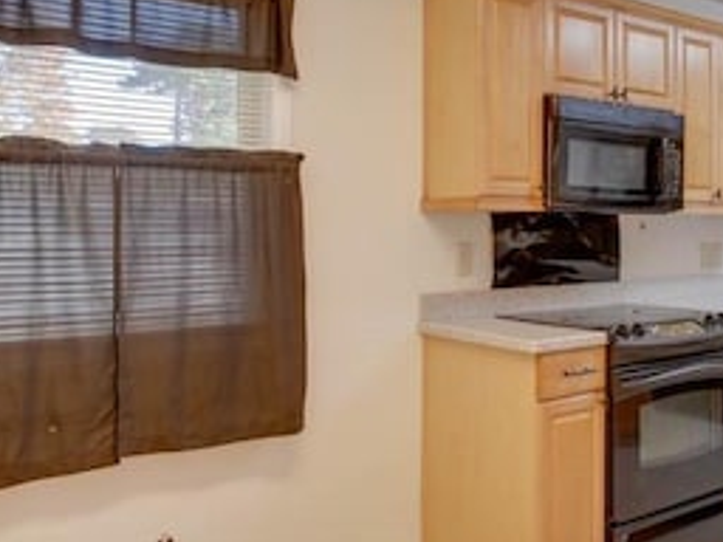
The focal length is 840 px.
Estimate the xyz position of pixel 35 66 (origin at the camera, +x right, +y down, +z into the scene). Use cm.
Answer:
(-92, -60, 260)

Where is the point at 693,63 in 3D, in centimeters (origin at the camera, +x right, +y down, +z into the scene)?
(150, -94, 356)

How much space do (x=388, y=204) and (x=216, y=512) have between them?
47.2 inches

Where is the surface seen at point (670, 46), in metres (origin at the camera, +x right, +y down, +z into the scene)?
(1.36, -0.99, 3.46)

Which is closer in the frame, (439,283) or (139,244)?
(139,244)

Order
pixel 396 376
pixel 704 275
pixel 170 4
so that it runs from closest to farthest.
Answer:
pixel 170 4 → pixel 396 376 → pixel 704 275

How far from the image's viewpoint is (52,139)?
2604 mm

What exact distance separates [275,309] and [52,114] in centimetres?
91

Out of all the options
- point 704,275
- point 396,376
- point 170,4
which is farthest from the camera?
point 704,275

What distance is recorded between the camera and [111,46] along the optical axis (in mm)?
2649

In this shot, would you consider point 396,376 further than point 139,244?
Yes

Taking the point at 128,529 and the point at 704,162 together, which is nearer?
the point at 128,529

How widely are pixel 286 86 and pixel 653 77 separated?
1578mm

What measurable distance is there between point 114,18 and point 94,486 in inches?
55.4

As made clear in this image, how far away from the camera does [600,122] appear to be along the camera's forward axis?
3.19 metres

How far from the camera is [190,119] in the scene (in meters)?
2.86

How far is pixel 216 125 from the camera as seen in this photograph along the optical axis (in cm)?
290

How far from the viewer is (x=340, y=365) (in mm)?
3184

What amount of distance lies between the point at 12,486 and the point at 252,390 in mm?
698

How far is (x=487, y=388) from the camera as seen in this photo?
304cm

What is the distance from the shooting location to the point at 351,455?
10.6 ft

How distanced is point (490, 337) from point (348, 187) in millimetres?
755

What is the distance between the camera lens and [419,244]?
333 centimetres
